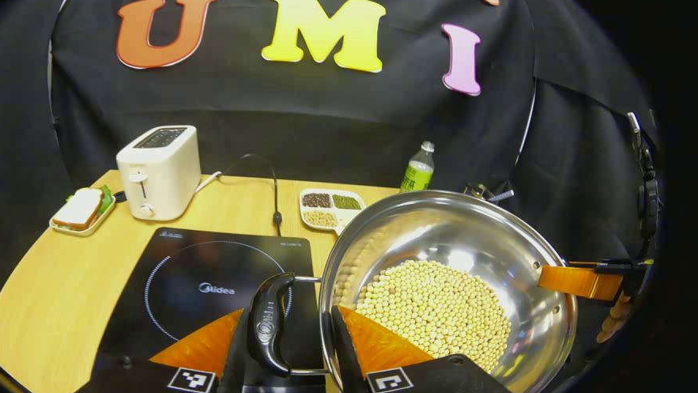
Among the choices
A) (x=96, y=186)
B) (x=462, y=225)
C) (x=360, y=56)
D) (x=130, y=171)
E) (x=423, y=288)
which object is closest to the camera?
(x=423, y=288)

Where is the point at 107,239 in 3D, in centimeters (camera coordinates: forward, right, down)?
(29.4, -42.8, 8.8)

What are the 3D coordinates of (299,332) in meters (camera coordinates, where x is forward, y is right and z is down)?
(0.251, -0.049, 0.179)

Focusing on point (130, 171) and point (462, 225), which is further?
point (130, 171)

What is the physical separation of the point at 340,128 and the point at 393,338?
0.680 m

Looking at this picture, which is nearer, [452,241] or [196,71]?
[452,241]

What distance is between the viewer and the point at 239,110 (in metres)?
0.603

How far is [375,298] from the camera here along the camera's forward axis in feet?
0.627

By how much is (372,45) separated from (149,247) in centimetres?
77.2

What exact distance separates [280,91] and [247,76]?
0.104 m

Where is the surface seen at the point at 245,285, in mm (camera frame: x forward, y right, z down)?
(286, -129, 130)

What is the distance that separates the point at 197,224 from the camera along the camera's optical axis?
1.360 feet

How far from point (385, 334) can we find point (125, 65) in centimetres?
83.9

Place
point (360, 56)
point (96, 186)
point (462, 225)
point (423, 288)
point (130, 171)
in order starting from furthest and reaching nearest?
point (360, 56) → point (96, 186) → point (130, 171) → point (462, 225) → point (423, 288)

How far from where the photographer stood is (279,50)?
55.5 centimetres

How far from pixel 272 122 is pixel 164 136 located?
306 mm

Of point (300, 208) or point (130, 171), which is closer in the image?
point (130, 171)

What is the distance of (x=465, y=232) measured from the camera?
247 mm

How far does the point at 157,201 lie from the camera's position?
0.359 m

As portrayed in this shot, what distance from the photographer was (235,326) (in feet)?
0.337

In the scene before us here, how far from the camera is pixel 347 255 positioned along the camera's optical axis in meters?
0.176

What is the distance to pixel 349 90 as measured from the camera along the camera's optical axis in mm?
663

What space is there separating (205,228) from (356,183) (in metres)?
0.514
